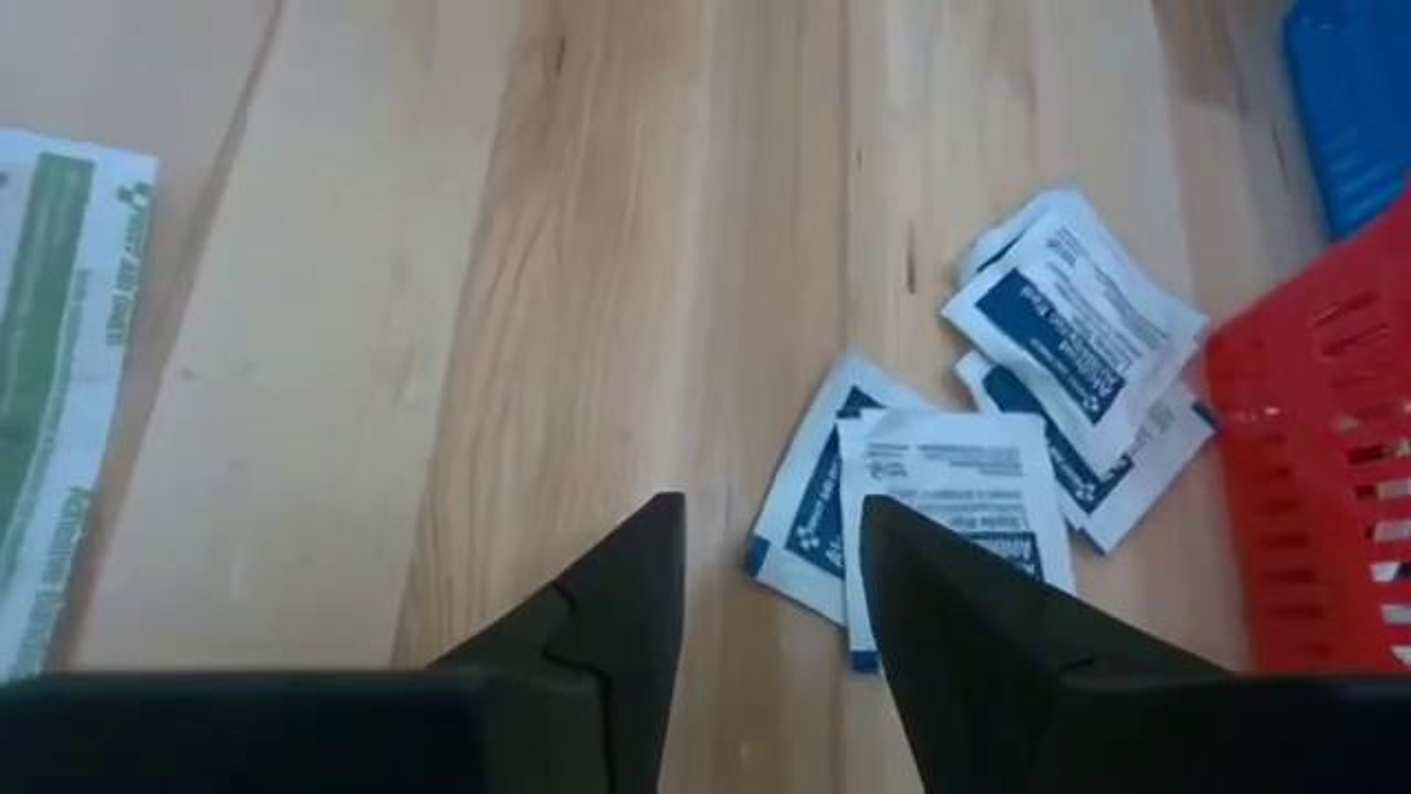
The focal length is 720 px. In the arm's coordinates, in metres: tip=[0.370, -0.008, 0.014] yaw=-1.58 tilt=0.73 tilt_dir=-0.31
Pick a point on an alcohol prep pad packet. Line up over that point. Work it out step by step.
Alcohol prep pad packet: at (796, 539)
Where the gripper would land: (727, 543)
Offset right in the image ≈ 0.013 m
Offset up in the image ≈ 0.001 m
Image right, in the arm's axes = (cos(yaw), sin(yaw)) = (cos(-1.58), sin(-1.58)) = (-0.009, -1.000)
Image up, in the arm's axes = (-sin(yaw), cos(yaw)) = (1.000, -0.009)
Move = offset right × image right + offset up × image up = 0.013 × (-0.009, -1.000) + 0.001 × (1.000, -0.009) = (0.001, -0.013) m
Target = tip + move = (0.370, -0.008) + (0.001, -0.013) = (0.371, -0.021) m
Distance to move = √(0.001² + (-0.013)²) = 0.013 m
Lined up already (within 0.02 m)? 0.013 < 0.02, so yes
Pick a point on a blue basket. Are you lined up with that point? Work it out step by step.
Blue basket: at (1345, 34)
Where the gripper would land: (727, 543)
Offset right in the image ≈ 0.173 m
Offset up in the image ≈ 0.143 m
Image right, in the arm's axes = (cos(yaw), sin(yaw)) = (cos(-1.58), sin(-1.58)) = (-0.009, -1.000)
Image up, in the arm's axes = (-sin(yaw), cos(yaw)) = (1.000, -0.009)
Move = offset right × image right + offset up × image up = 0.173 × (-0.009, -1.000) + 0.143 × (1.000, -0.009) = (0.141, -0.174) m
Target = tip + move = (0.370, -0.008) + (0.141, -0.174) = (0.511, -0.182) m
Distance to move = √(0.141² + (-0.174)²) = 0.224 m
Lined up (within 0.02 m)? 0.224 ≥ 0.02, so no
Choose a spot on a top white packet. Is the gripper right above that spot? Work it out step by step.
Top white packet: at (1065, 316)
Where the gripper would land: (727, 543)
Offset right in the image ≈ 0.082 m
Offset up in the image ≈ 0.055 m
Image right, in the arm's axes = (cos(yaw), sin(yaw)) = (cos(-1.58), sin(-1.58)) = (-0.009, -1.000)
Image up, in the arm's axes = (-sin(yaw), cos(yaw)) = (1.000, -0.009)
Move = offset right × image right + offset up × image up = 0.082 × (-0.009, -1.000) + 0.055 × (1.000, -0.009) = (0.054, -0.082) m
Target = tip + move = (0.370, -0.008) + (0.054, -0.082) = (0.424, -0.090) m
Distance to move = √(0.054² + (-0.082)²) = 0.098 m
Lined up (within 0.02 m)? 0.098 ≥ 0.02, so no
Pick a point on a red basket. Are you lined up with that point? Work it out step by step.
Red basket: at (1310, 353)
Where the gripper would land: (727, 543)
Offset right in the image ≈ 0.117 m
Offset up in the image ≈ 0.039 m
Image right, in the arm's axes = (cos(yaw), sin(yaw)) = (cos(-1.58), sin(-1.58)) = (-0.009, -1.000)
Image up, in the arm's axes = (-sin(yaw), cos(yaw)) = (1.000, -0.009)
Move = offset right × image right + offset up × image up = 0.117 × (-0.009, -1.000) + 0.039 × (1.000, -0.009) = (0.038, -0.117) m
Target = tip + move = (0.370, -0.008) + (0.038, -0.117) = (0.408, -0.125) m
Distance to move = √(0.038² + (-0.117)²) = 0.123 m
Lined up (within 0.02 m)? 0.123 ≥ 0.02, so no
